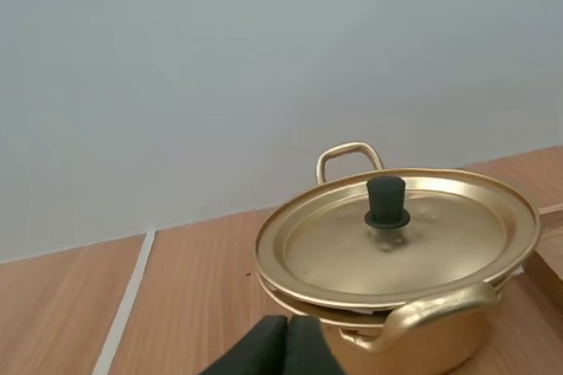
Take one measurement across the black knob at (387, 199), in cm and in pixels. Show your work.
Actual span ≈ 3.1 cm
Opposite edges: (387, 176), (387, 228)
Span in pixels = 228 − 176 = 52 px
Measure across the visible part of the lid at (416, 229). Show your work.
Actual span ≈ 16.3 cm
Opposite edges: (260, 270), (528, 201)
Span in pixels = √((528 − 260)² + (270 − 201)²) = 277 px
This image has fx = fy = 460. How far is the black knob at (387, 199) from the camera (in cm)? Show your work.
Depth = focal length × actual span ÷ span in pixels = 460 × 3.1 ÷ 52 = 27.4 cm
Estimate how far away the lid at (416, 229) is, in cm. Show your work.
Depth = focal length × actual span ÷ span in pixels = 460 × 16.3 ÷ 277 = 27.1 cm
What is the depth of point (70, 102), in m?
0.41
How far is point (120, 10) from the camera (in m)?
0.38
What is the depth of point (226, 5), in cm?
39.0
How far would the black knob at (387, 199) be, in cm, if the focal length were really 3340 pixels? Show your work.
Depth = focal length × actual span ÷ span in pixels = 3340 × 3.1 ÷ 52 = 199.1 cm
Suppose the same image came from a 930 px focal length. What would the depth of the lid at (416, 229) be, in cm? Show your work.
Depth = focal length × actual span ÷ span in pixels = 930 × 16.3 ÷ 277 = 54.7 cm
